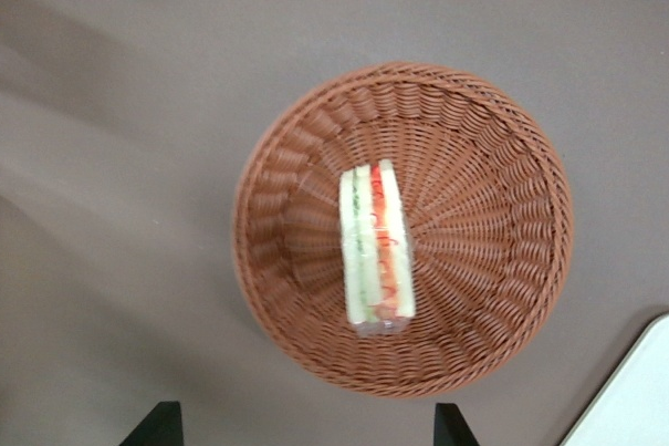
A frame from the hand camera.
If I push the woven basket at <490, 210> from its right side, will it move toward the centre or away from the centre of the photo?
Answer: Toward the centre
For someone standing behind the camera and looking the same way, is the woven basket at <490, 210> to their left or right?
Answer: Right
